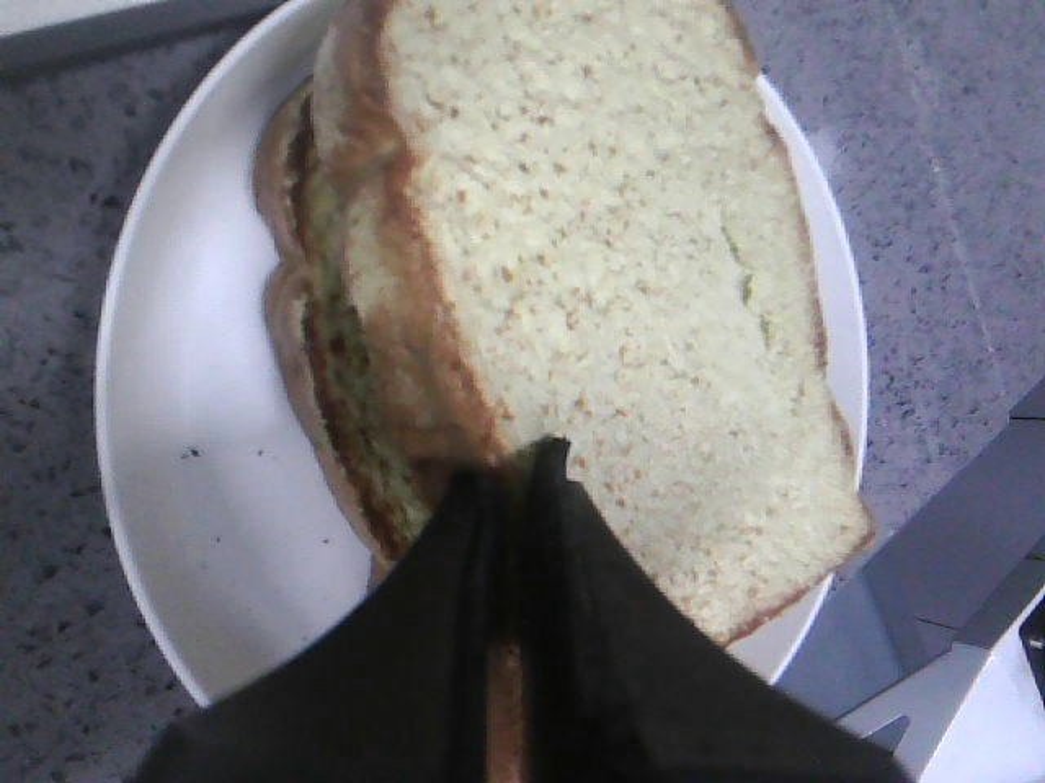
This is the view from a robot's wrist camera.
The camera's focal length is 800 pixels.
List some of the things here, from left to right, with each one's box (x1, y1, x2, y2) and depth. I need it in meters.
white plate: [96, 0, 867, 703]; 0.152 m
bread sandwich: [255, 0, 872, 643]; 0.129 m

